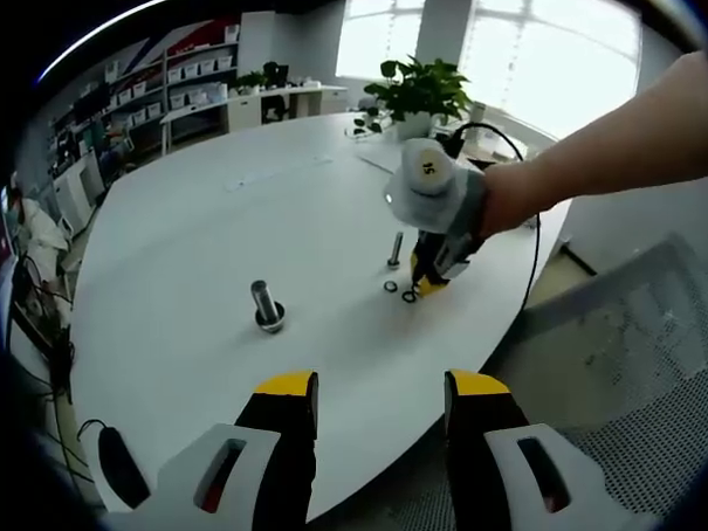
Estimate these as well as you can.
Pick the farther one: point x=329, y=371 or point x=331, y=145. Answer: That would be point x=331, y=145.
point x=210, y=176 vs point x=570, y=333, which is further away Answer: point x=210, y=176
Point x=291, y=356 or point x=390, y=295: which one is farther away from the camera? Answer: Point x=390, y=295.
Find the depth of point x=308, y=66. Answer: I'd say 133.5 inches.
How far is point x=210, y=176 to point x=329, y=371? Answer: I get 23.7 inches.
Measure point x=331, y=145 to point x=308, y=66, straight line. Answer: They're about 167.8 inches apart.
